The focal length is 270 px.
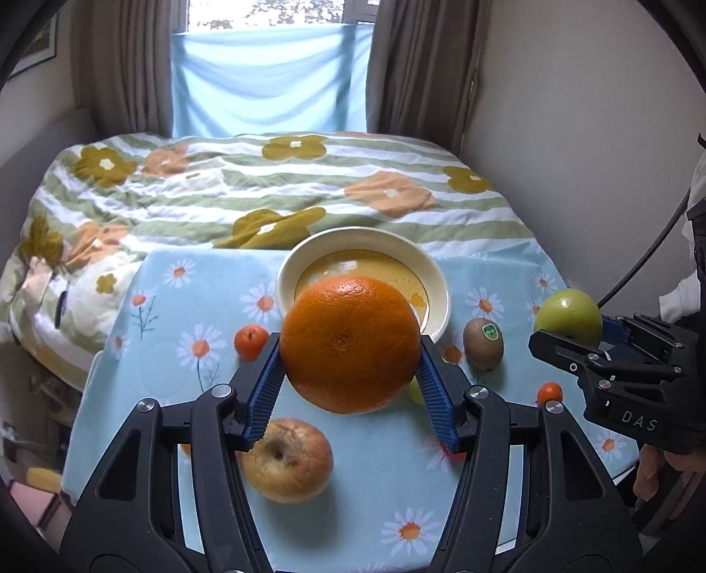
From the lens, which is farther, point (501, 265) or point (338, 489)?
point (501, 265)

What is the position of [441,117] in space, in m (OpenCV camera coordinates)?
(0.499, -0.845, 1.284)

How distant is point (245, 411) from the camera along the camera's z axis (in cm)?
6.7

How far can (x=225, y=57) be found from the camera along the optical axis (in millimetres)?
991

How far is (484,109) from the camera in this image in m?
1.082

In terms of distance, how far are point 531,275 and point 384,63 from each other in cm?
125.0

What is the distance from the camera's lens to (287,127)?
1360 millimetres

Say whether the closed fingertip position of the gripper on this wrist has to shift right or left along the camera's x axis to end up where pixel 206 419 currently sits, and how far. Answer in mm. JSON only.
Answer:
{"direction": "left", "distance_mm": 39}

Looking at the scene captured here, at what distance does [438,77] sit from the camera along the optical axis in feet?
3.665

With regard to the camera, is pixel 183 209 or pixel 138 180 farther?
pixel 138 180

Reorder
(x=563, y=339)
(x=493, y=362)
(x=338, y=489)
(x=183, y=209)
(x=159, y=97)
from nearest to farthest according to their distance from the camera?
(x=563, y=339), (x=338, y=489), (x=493, y=362), (x=183, y=209), (x=159, y=97)

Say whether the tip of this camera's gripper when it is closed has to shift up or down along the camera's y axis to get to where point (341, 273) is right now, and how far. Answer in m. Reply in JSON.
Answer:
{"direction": "up", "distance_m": 0.030}

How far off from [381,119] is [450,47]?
0.583m

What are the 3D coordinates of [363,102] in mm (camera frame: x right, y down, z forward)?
(69, -942, 1337)

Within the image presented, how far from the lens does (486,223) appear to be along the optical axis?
0.758m

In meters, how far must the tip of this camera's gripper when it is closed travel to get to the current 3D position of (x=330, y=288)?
0.042

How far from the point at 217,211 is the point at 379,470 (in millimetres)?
763

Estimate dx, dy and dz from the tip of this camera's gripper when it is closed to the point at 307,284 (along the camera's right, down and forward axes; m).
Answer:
(-0.053, -0.016, 0.200)

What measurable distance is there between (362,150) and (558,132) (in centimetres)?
79.8

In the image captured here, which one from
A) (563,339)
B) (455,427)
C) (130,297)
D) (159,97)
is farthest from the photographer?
(159,97)

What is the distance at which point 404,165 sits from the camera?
1027 mm

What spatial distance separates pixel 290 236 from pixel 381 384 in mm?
588

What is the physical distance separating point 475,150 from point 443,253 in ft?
2.949

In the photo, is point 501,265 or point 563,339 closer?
point 563,339

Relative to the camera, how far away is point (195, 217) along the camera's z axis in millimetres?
703

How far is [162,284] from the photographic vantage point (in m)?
0.313

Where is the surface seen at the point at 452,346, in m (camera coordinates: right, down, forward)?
(0.118, 0.091, 0.296)
